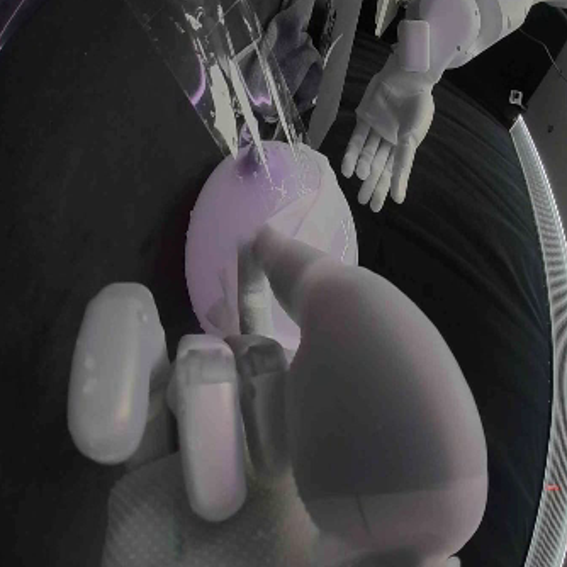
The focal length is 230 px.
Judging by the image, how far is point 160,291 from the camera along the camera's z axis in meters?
0.188

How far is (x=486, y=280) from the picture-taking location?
2.859 feet

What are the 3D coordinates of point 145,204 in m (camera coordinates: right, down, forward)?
(-0.099, -0.047, 0.145)

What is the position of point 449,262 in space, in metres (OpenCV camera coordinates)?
(0.759, -0.095, 0.886)

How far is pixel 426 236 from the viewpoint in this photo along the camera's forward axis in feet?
3.019

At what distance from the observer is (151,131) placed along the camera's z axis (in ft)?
0.419

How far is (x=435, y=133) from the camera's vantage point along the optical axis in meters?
1.257

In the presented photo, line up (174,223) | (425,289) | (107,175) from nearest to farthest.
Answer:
(107,175)
(174,223)
(425,289)

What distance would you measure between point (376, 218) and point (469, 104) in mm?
2057

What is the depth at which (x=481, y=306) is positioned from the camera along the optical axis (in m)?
0.821

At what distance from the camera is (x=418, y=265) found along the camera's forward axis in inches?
34.03

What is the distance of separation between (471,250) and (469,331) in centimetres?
37.4

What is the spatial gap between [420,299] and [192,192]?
88.7 centimetres

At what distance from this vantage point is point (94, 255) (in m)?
0.116

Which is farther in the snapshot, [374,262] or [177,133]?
[374,262]

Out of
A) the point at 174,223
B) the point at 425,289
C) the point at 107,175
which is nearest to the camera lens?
the point at 107,175

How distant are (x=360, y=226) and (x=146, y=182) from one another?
88.3 cm

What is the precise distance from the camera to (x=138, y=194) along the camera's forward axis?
0.447ft

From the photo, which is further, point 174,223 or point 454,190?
point 454,190

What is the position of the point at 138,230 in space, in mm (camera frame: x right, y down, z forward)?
(-105, -33, 147)

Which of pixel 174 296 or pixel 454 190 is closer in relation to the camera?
pixel 174 296

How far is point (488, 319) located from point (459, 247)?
31.9cm

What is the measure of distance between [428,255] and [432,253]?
0.025 metres
